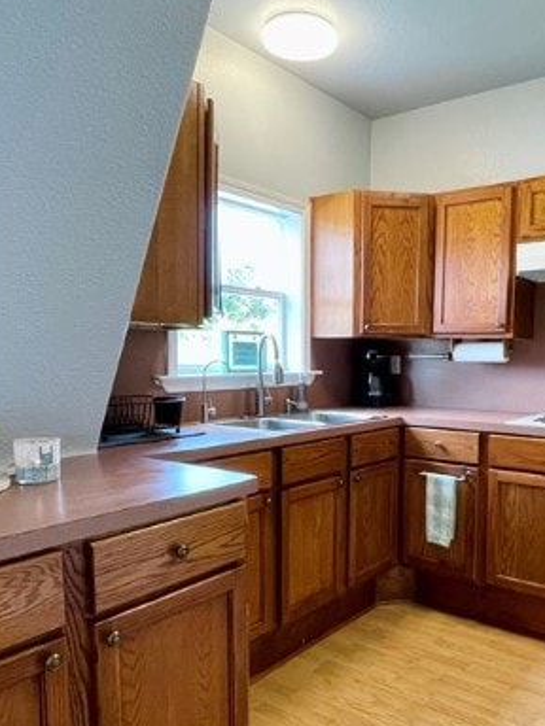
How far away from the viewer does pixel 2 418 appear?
5.42ft

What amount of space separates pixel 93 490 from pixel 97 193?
29.0 inches

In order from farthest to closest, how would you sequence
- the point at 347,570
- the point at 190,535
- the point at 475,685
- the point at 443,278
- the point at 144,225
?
the point at 443,278, the point at 347,570, the point at 475,685, the point at 144,225, the point at 190,535

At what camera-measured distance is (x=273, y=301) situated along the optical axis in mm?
3212

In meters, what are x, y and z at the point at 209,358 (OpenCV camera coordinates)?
(-0.28, 0.00, 2.83)

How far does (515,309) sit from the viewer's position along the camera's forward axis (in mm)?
2840

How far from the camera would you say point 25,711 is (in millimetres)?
1054

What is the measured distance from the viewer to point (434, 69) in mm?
2993

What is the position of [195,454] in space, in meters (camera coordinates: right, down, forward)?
(-0.24, 0.31, 1.93)

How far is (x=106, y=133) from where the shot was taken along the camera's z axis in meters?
1.51

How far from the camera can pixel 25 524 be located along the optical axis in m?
1.12

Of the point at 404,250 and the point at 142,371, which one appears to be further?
the point at 404,250

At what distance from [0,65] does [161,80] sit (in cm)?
36

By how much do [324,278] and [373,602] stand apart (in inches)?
68.6

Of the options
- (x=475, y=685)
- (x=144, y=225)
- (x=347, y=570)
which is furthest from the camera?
(x=347, y=570)

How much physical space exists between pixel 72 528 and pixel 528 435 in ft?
6.48

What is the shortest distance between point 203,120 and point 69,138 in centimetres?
82

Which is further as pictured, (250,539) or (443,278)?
(443,278)

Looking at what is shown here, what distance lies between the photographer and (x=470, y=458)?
2579 mm

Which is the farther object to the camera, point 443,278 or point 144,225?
point 443,278

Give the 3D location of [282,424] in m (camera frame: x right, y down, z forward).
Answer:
(0.07, 0.31, 2.79)

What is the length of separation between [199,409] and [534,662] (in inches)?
71.6

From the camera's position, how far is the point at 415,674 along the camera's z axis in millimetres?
2139
